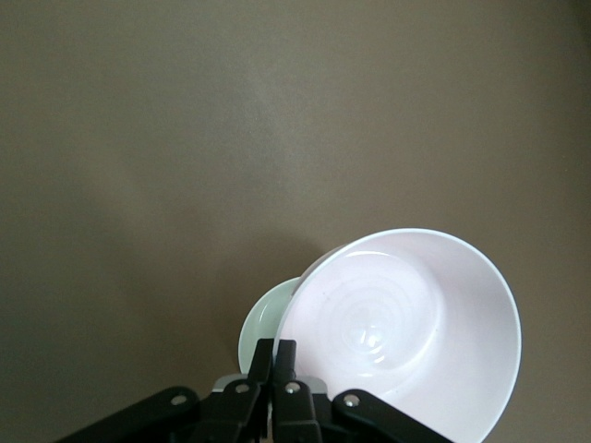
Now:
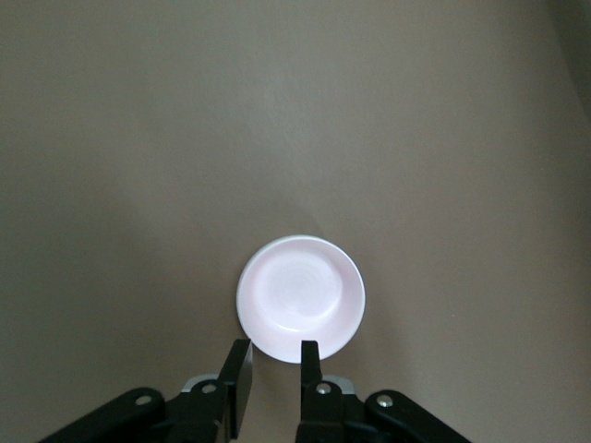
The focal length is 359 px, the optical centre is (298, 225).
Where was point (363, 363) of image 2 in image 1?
hidden
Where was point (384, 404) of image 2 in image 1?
on the gripper
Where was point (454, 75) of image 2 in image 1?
[463, 72]
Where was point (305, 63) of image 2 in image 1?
[290, 72]
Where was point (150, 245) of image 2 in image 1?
[127, 303]
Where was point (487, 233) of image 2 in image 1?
[511, 250]
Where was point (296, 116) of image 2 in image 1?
[285, 136]
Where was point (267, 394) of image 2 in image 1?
out of view
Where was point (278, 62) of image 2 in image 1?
[258, 73]
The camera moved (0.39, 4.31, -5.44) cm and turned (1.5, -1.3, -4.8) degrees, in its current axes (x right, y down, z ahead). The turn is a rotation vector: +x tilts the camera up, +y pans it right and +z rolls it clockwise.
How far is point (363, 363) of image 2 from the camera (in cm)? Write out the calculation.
Match in image 1: hidden, so can't triangulate
Estimated depth ~ 39.1 cm
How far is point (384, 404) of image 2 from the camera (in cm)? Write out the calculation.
Match in image 1: it moves with the camera, so can't triangulate
Estimated depth ~ 10.6 cm
